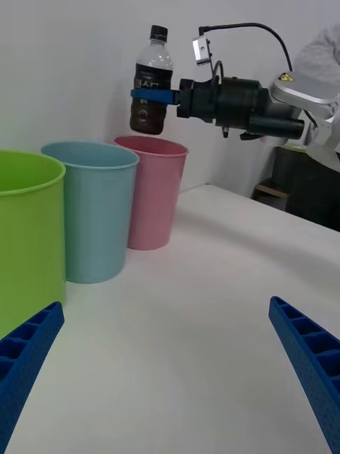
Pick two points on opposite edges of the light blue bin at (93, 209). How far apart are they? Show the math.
Actual size: about 23.8 cm
Opposite edges: (87, 142), (113, 276)
Size in pixels = sqrt((113 - 87)^2 + (276 - 142)^2) = 136 px
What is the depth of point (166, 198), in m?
0.542
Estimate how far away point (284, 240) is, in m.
0.753
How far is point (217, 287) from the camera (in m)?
0.512
